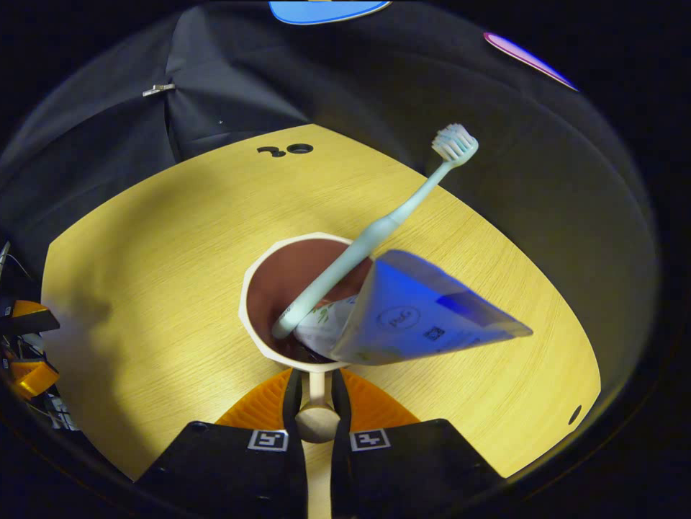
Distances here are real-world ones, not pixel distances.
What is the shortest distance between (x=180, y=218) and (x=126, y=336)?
0.212 m

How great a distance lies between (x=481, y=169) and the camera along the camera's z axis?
278 mm

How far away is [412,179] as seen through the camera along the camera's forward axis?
407 millimetres

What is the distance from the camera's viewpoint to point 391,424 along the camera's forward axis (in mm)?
69

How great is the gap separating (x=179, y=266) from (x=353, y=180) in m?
0.310

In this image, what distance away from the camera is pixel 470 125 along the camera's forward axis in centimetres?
23.3

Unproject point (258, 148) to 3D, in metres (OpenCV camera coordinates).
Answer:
(-0.181, -0.278, 0.431)

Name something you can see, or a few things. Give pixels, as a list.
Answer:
- cup (284, 302)
- toothbrush (378, 231)

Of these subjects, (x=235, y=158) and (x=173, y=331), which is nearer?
(x=173, y=331)

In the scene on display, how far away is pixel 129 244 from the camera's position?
24.0cm

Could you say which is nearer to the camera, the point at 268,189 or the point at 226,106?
the point at 268,189

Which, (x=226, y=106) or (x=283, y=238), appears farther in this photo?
(x=226, y=106)

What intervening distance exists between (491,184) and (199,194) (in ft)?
1.534

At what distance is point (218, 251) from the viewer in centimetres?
25.8

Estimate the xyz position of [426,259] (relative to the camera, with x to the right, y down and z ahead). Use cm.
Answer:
(10.8, -0.1, 29.5)

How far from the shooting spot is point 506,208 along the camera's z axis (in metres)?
0.291

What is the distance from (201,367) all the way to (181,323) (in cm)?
6.1

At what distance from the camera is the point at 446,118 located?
253mm
